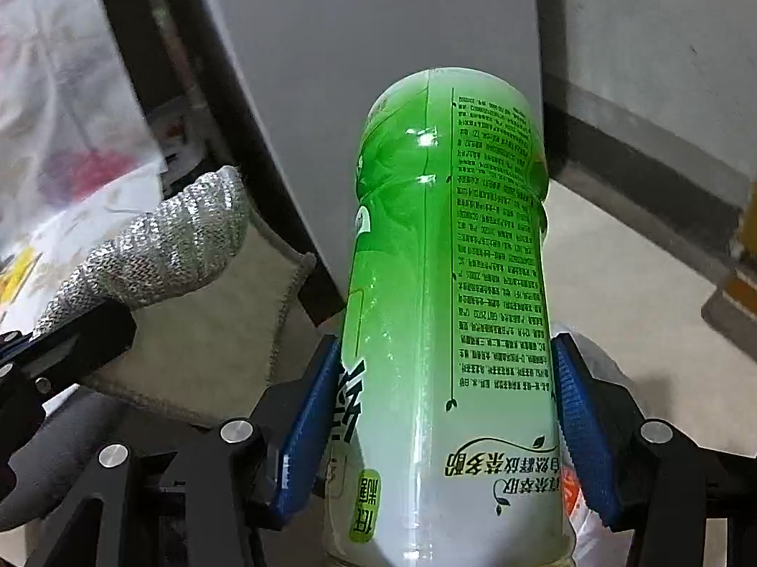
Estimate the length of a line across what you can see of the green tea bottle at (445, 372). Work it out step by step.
Actual size ~ 5.4 cm
Edges: (334, 372), (554, 372)
Size in pixels = 554 - 334 = 220 px
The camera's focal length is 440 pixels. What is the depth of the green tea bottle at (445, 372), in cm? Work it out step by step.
Distance = focal length * actual size / size in pixels = 440 * 5.4 / 220 = 10.8 cm
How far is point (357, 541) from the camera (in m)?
0.077
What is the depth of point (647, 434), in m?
0.075
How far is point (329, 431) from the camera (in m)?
0.097
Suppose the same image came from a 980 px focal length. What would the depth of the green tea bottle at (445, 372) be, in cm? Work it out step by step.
Distance = focal length * actual size / size in pixels = 980 * 5.4 / 220 = 24.1 cm
